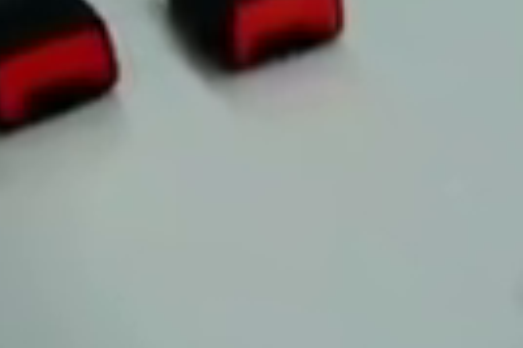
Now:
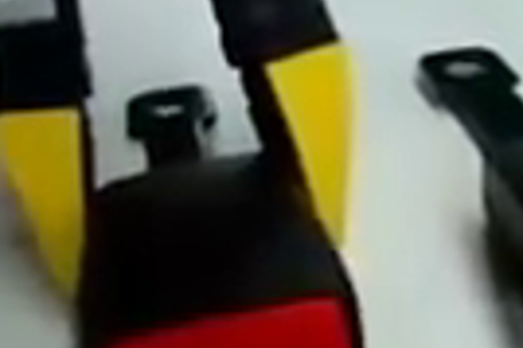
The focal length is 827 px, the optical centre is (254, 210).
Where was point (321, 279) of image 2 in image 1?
[76, 12]
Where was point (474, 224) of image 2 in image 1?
[162, 0]
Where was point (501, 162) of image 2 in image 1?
out of view
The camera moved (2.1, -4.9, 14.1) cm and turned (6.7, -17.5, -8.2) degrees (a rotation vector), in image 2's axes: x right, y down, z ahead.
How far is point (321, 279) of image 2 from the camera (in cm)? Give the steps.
In image 1: (76, 12)
Lens distortion: too large to triangulate
Depth ≈ 14.4 cm
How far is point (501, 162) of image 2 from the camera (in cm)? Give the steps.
In image 1: out of view, so can't triangulate
Depth ≈ 18.2 cm
